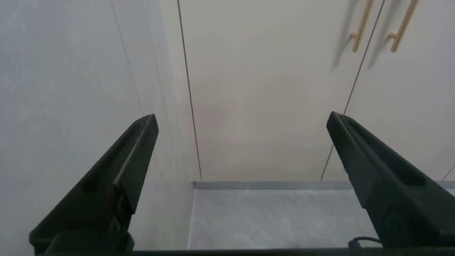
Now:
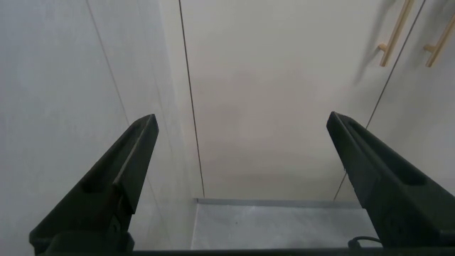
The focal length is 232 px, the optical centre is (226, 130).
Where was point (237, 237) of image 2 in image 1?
[233, 217]
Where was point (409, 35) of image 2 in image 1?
[375, 24]
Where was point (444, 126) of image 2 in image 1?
[413, 105]
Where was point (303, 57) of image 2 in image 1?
[286, 45]
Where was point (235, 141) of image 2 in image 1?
[228, 124]
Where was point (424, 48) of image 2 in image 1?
[389, 36]
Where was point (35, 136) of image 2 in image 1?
[78, 89]
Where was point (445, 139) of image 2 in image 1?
[415, 117]
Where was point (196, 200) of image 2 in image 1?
[194, 183]
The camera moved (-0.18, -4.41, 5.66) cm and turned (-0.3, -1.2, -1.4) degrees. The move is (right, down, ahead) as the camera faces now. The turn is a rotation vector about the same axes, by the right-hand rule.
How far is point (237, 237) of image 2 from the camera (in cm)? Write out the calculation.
Same point in image 1: (233, 217)
Lens distortion: small
Corrected for the turn = (233, 217) rotated by (0.3, 1.2, 1.4) degrees = (236, 216)
Shift in y = 216 - 237 = -21 px
Pixels from centre = 216 - 130 = 86 px
Depth = (focal length · move down - pixels from centre · move ahead) / shift = (232 · (-4.41) - 86 · 5.66) / (-21) = (-1023.12 - 486.76) / (-21) = -1509.88 / (-21) = 71.9 cm
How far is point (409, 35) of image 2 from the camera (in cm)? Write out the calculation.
Same point in image 1: (375, 24)
Lens distortion: small
Corrected for the turn = (375, 24) rotated by (0.3, 1.2, 1.4) degrees = (385, 25)
Shift in x = 385 - 409 = -24 px
Pixels from centre = 385 - 226 = 159 px
Depth = (focal length · move right - pixels from centre · move ahead) / shift = (232 · (-0.18) - 159 · 5.66) / (-24) = (-41.76 - 899.94) / (-24) = -941.7 / (-24) = 39.2 cm
